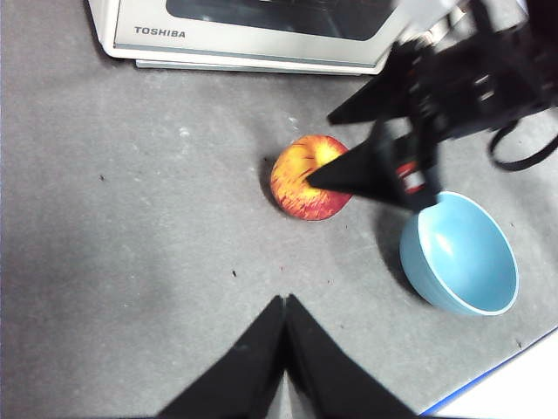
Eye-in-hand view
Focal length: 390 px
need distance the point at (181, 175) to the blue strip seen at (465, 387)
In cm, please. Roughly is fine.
32 centimeters
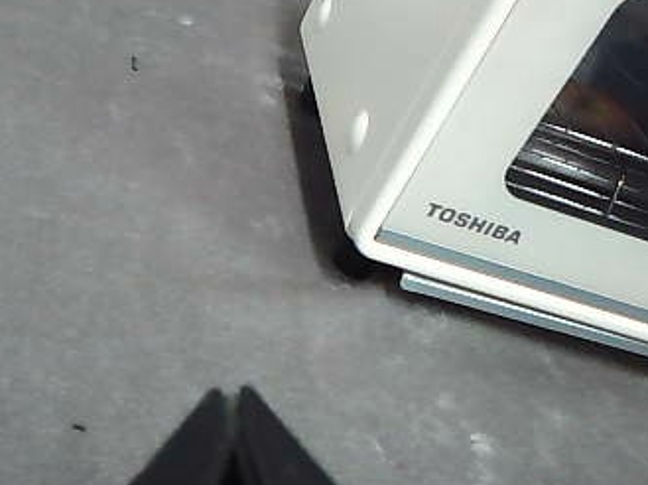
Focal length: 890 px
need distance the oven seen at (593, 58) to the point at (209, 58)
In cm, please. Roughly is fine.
25 centimeters
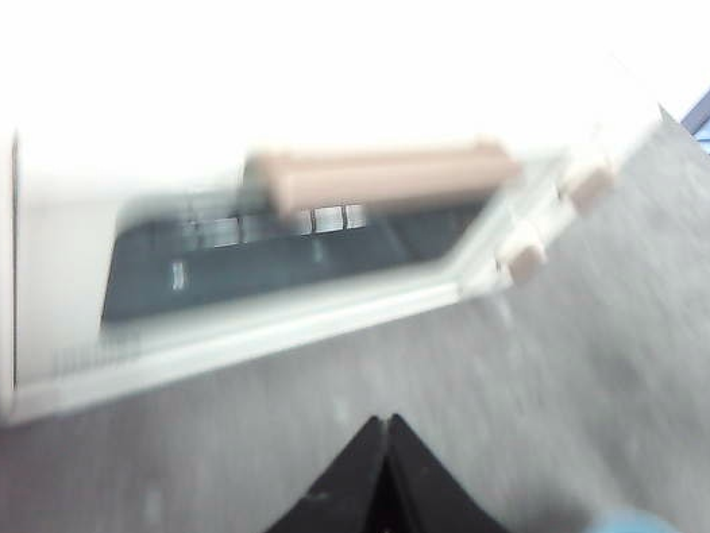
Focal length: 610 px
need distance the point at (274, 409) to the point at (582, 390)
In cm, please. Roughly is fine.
27 centimeters
